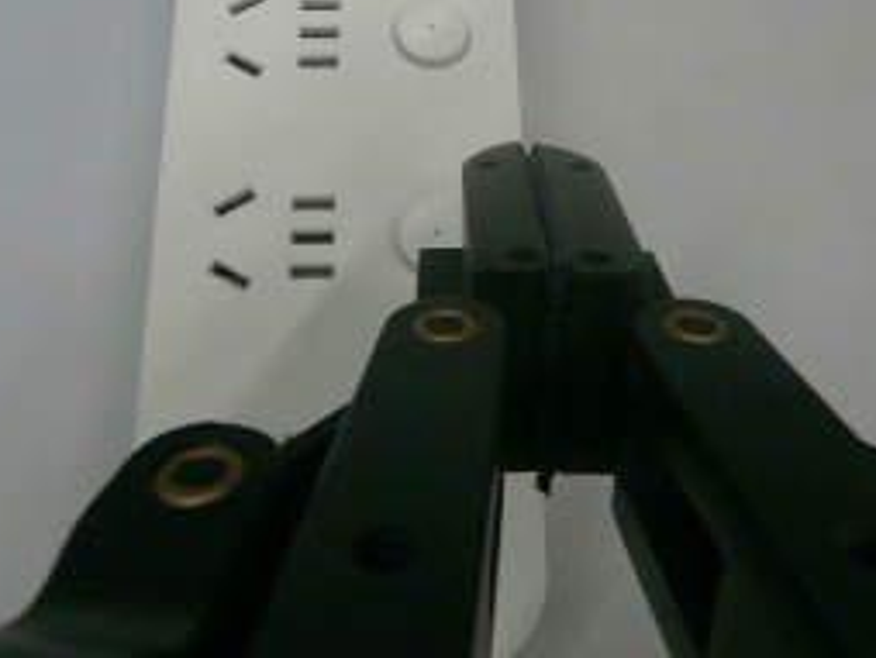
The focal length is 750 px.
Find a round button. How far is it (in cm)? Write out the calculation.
Pixel: (432, 29)
Edges: (398, 34), (470, 34)
Size in the image = 470 - 398 = 72 px
Physical size ≈ 1.4 cm
Distance = focal length * physical size / size in the image = 750 * 1.4 / 72 = 14.6 cm
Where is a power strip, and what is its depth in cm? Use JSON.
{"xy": [339, 91], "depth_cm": 14.5}
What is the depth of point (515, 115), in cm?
14.6
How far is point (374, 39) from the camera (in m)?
0.15
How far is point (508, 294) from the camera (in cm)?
8.2
